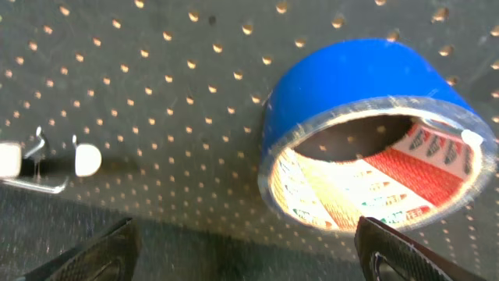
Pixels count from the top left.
[request] How much left-right adjustment before the fingers are lined up with the blue tape roll at pixel 352,86?
[reply] Looks like 39 mm to the right.
[request] How close are the fingertips to the pegboard at pixel 156,70, distance-wise?
[reply] About 97 mm from the pegboard at pixel 156,70.
[request] Tell me how far into the scene the blue tape roll at pixel 352,86 sits, measured from the camera.
[reply] Approximately 98 mm.
